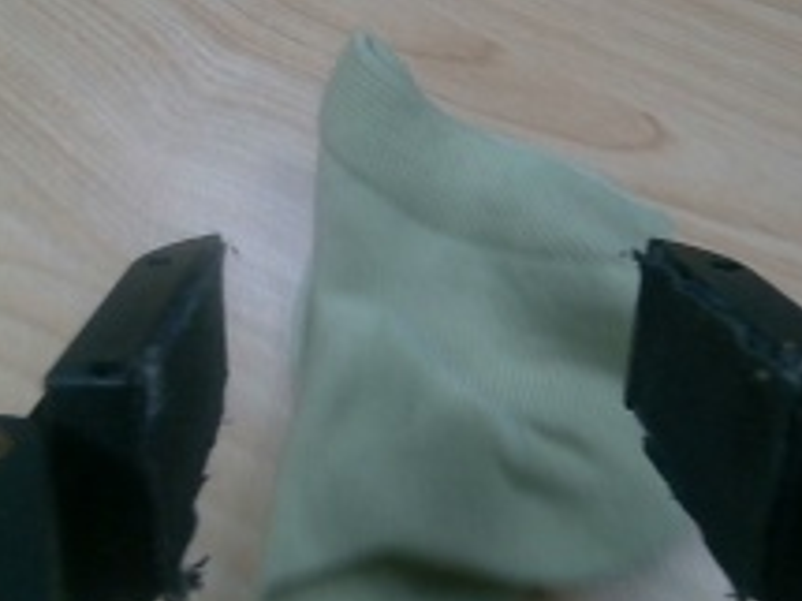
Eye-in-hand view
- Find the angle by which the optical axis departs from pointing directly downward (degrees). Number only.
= 27
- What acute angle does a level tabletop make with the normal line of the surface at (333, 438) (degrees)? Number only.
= 85
